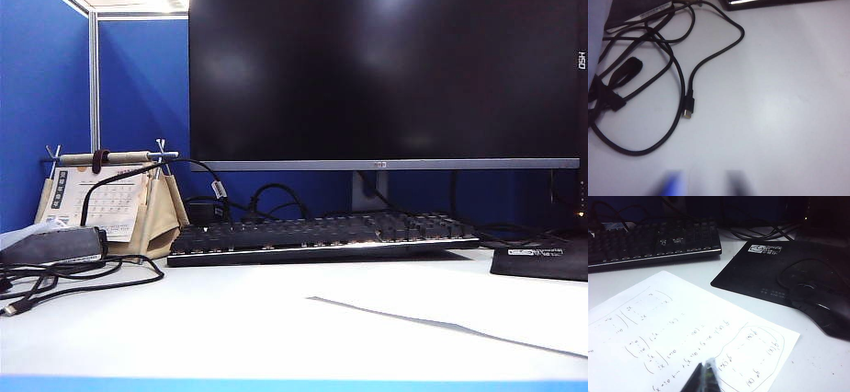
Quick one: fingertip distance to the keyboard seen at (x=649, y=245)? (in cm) 36.6cm.
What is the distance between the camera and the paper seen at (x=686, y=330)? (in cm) 26.4cm.
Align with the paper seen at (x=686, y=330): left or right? Left.
